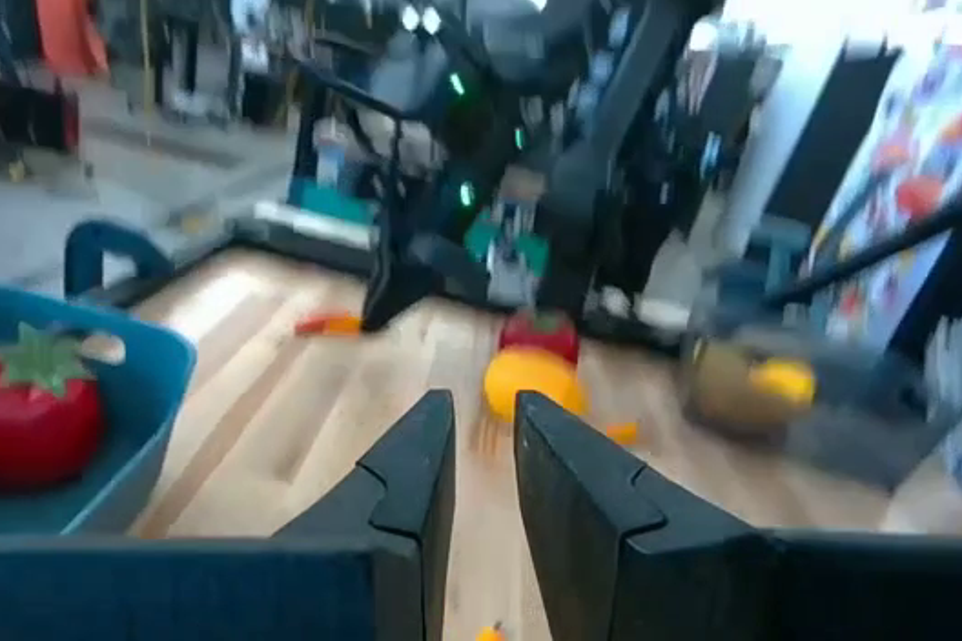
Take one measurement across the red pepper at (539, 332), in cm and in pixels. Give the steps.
True size ~ 6.2 cm
Edges: (503, 325), (577, 341)
Size in pixels = sqrt((577 - 503)**2 + (341 - 325)**2) = 76 px
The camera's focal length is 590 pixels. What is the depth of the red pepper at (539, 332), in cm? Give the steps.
Depth = focal length * true size / size in pixels = 590 * 6.2 / 76 = 48.1 cm
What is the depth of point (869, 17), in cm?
312.4
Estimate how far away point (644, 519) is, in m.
0.060
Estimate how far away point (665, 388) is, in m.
0.569
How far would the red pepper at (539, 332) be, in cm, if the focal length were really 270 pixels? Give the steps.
Depth = focal length * true size / size in pixels = 270 * 6.2 / 76 = 22.0 cm
